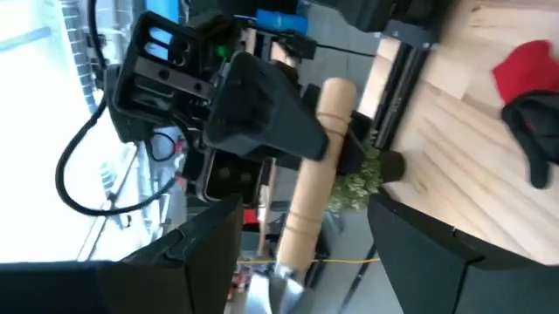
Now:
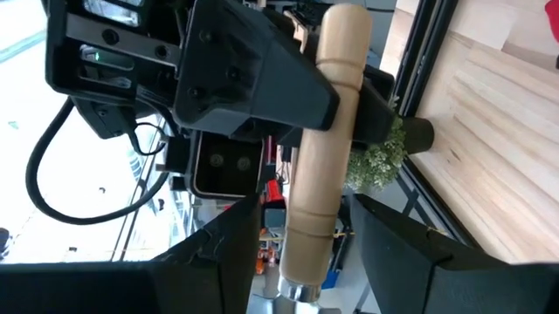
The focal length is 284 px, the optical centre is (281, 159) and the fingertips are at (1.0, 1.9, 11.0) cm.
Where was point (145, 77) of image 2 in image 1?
[180, 103]
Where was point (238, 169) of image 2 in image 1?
[240, 182]
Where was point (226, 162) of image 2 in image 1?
[232, 175]
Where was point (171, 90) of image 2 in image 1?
[202, 116]
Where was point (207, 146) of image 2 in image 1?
[218, 161]
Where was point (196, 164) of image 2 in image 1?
[208, 174]
